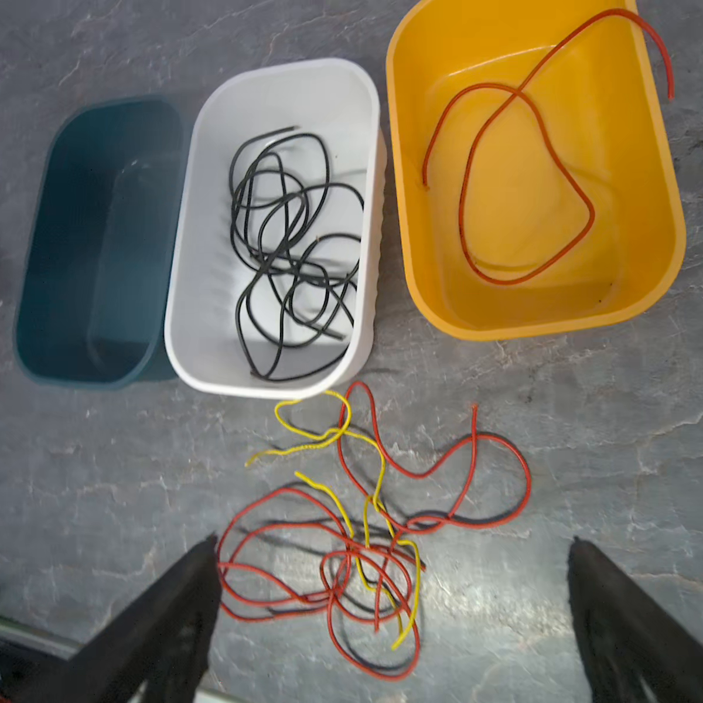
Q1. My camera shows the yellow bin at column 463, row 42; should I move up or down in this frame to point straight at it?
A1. Up, in the camera frame.

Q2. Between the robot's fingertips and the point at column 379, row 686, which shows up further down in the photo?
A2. In the photo, the point at column 379, row 686 appears further down.

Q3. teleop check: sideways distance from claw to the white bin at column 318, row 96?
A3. I'd say 59 mm left.

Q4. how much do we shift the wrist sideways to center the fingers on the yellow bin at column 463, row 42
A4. Looks like 60 mm right.

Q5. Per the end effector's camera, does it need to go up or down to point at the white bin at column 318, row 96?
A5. Up, in its own frame.

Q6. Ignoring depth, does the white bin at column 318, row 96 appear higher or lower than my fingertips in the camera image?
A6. The white bin at column 318, row 96 is higher in the camera image.

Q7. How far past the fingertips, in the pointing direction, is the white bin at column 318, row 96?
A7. It's 322 mm.

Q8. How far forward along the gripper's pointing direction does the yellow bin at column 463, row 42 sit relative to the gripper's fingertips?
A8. 320 mm from the fingertips.

